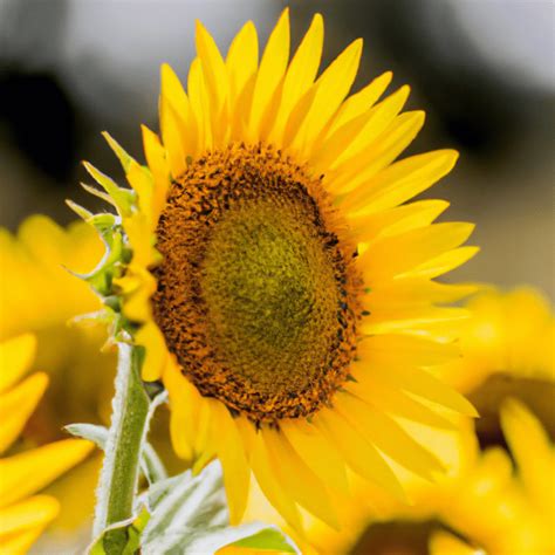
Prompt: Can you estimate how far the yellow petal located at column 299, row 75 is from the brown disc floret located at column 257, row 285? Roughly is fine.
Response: Approximately 81 millimeters.

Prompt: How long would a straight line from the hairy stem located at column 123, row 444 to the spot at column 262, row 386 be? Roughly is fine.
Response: Approximately 61 millimeters.

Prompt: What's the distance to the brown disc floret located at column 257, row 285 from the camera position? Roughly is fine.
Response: Approximately 475 millimeters.

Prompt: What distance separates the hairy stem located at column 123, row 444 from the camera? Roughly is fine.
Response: Approximately 450 millimeters.

